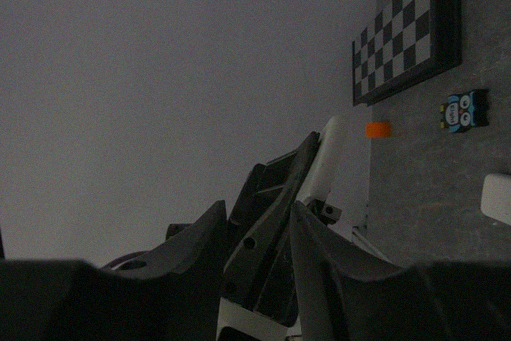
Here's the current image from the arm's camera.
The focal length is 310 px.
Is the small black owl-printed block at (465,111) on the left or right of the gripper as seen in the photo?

Right.

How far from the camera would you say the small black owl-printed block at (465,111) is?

40.7 cm.

